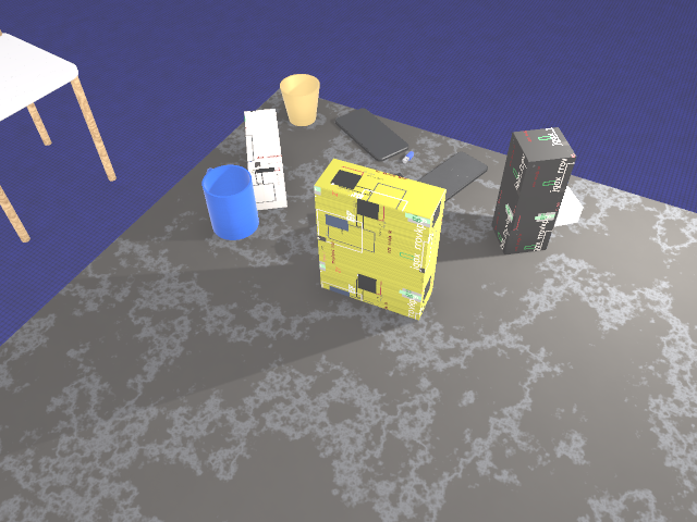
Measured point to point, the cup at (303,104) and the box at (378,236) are 48 cm apart.
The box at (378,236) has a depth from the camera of 84 cm.
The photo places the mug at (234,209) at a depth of 100 cm.
